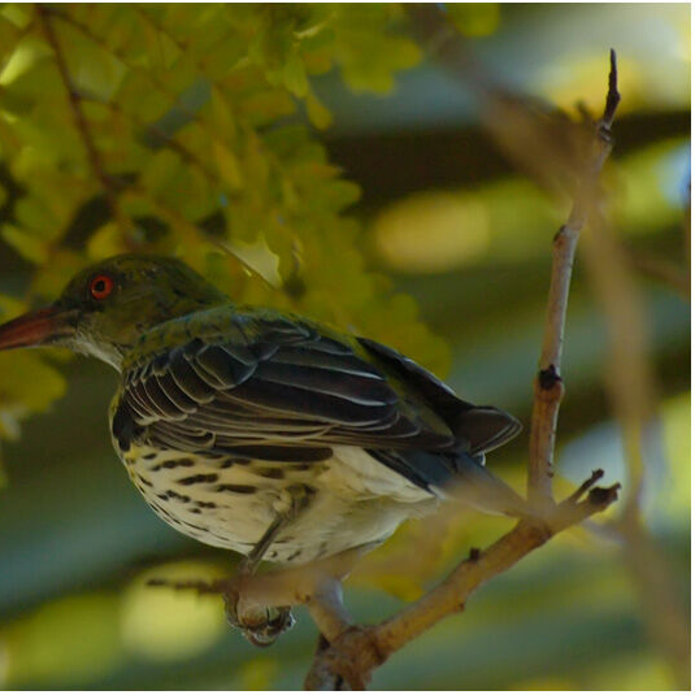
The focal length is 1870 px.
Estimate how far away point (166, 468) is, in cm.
52.6
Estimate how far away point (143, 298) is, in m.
0.583
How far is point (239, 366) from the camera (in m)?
0.507
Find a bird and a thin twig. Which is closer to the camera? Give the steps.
Bird: pixel (266, 417), depth: about 48.6 cm
Thin twig: pixel (556, 312), depth: about 40.4 cm
Compare the depths: 40.4 < 48.6
Answer: thin twig
